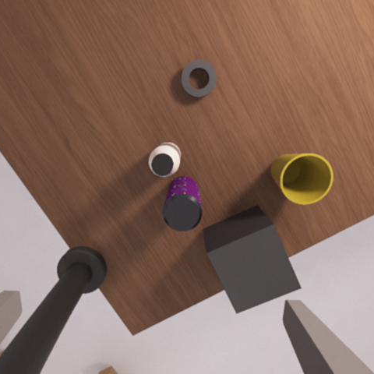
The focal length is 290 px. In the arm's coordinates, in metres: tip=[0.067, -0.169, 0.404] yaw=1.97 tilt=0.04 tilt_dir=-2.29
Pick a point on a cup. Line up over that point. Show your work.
Cup: at (302, 177)
Where the gripper would land: (179, 163)
Offset right in the picture ≈ 0.208 m
Offset up in the picture ≈ -0.014 m
Picture right, in the arm's axes = (cos(yaw), sin(yaw)) = (cos(1.97), sin(1.97)) = (-0.389, 0.921)
Picture up, in the arm's axes = (-sin(yaw), cos(yaw)) = (-0.921, -0.389)
Move = offset right * picture right + offset up * picture up = 0.208 * (-0.389, 0.921) + (-0.014) * (-0.921, -0.389) = (-0.068, 0.197) m
Goal = tip + move = (0.067, -0.169) + (-0.068, 0.197) = (-0.001, 0.028) m
Distance to move = sqrt((-0.068)^2 + 0.197^2) = 0.208 m
Lined up already (within 0.02 m)? 0.208 >= 0.02, so no
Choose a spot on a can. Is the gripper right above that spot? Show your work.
Can: at (182, 204)
Where the gripper would land: (179, 163)
Offset right in the picture ≈ 0.009 m
Offset up in the picture ≈ -0.034 m
Picture right, in the arm's axes = (cos(yaw), sin(yaw)) = (cos(1.97), sin(1.97)) = (-0.389, 0.921)
Picture up, in the arm's axes = (-sin(yaw), cos(yaw)) = (-0.921, -0.389)
Move = offset right * picture right + offset up * picture up = 0.009 * (-0.389, 0.921) + (-0.034) * (-0.921, -0.389) = (0.028, 0.022) m
Goal = tip + move = (0.067, -0.169) + (0.028, 0.022) = (0.095, -0.147) m
Distance to move = sqrt(0.028^2 + 0.022^2) = 0.036 m
Lined up (within 0.02 m)? 0.036 >= 0.02, so no
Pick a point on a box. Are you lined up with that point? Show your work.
Box: at (249, 259)
Where the gripper would land: (179, 163)
Offset right in the picture ≈ 0.112 m
Offset up in the picture ≈ -0.126 m
Picture right, in the arm's axes = (cos(yaw), sin(yaw)) = (cos(1.97), sin(1.97)) = (-0.389, 0.921)
Picture up, in the arm's axes = (-sin(yaw), cos(yaw)) = (-0.921, -0.389)
Move = offset right * picture right + offset up * picture up = 0.112 * (-0.389, 0.921) + (-0.126) * (-0.921, -0.389) = (0.072, 0.152) m
Goal = tip + move = (0.067, -0.169) + (0.072, 0.152) = (0.139, -0.017) m
Distance to move = sqrt(0.072^2 + 0.152^2) = 0.168 m
Lined up (within 0.02 m)? 0.168 >= 0.02, so no
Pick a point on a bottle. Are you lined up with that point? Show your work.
Bottle: at (165, 160)
Where the gripper would land: (179, 163)
Offset right in the picture ≈ -0.017 m
Offset up in the picture ≈ 0.020 m
Picture right, in the arm's axes = (cos(yaw), sin(yaw)) = (cos(1.97), sin(1.97)) = (-0.389, 0.921)
Picture up, in the arm's axes = (-sin(yaw), cos(yaw)) = (-0.921, -0.389)
Move = offset right * picture right + offset up * picture up = -0.017 * (-0.389, 0.921) + 0.020 * (-0.921, -0.389) = (-0.012, -0.023) m
Goal = tip + move = (0.067, -0.169) + (-0.012, -0.023) = (0.055, -0.192) m
Distance to move = sqrt((-0.012)^2 + (-0.023)^2) = 0.026 m
Lined up (within 0.02 m)? 0.026 >= 0.02, so no
